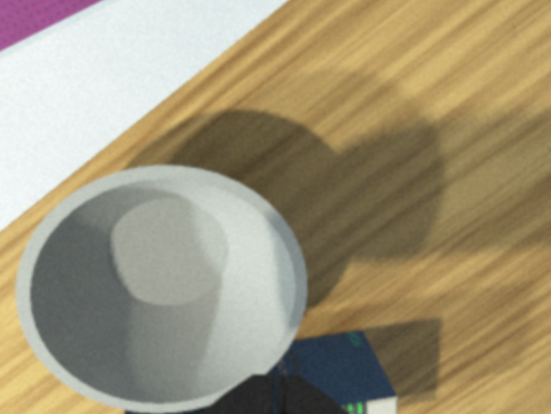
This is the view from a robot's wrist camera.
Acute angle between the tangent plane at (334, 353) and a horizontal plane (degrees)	90 degrees
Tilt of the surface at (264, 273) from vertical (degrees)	32 degrees
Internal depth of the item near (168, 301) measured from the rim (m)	0.031 m
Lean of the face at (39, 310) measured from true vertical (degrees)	22 degrees
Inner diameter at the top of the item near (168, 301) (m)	0.080 m
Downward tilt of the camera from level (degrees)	65 degrees
